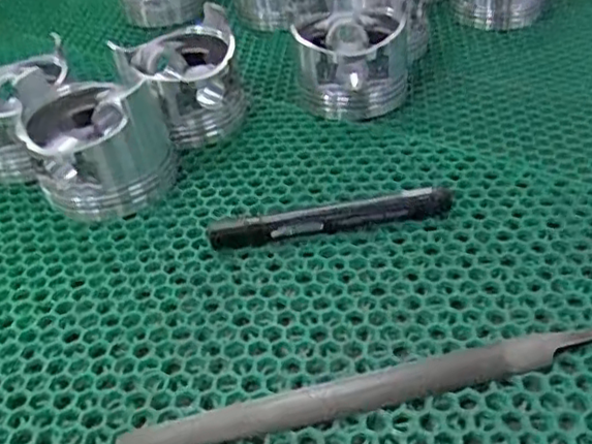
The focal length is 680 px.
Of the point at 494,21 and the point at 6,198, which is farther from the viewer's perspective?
the point at 494,21

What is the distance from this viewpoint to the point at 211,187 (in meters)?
0.457

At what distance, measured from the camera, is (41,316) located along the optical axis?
383mm

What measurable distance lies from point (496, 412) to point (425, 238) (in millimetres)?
122

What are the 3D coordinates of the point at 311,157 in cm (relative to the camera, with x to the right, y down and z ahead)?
(1.1, -4.4, 46.9)

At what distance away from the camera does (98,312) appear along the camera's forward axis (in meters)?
0.380

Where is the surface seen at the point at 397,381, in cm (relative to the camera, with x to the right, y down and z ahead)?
(4.7, 7.5, 31.5)

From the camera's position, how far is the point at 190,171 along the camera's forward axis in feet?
1.569

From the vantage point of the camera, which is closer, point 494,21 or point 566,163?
point 566,163

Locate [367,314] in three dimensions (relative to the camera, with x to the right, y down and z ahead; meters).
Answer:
(0.037, 0.048, 0.352)

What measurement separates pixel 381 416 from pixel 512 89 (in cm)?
31.3

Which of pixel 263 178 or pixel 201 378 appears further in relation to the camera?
pixel 263 178

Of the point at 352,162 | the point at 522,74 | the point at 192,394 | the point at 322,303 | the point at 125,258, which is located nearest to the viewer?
the point at 192,394

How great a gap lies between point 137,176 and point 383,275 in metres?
0.183

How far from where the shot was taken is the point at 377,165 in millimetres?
452

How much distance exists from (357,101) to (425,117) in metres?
0.051

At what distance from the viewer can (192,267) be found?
1.303 ft

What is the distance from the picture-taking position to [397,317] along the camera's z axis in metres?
0.348

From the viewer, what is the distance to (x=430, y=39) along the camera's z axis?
1.937 ft

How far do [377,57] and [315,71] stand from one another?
0.149 feet

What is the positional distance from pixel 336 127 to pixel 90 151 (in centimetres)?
17.1

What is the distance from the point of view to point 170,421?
31.6 cm

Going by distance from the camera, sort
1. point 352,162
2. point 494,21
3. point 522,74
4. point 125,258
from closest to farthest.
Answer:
point 125,258
point 352,162
point 522,74
point 494,21
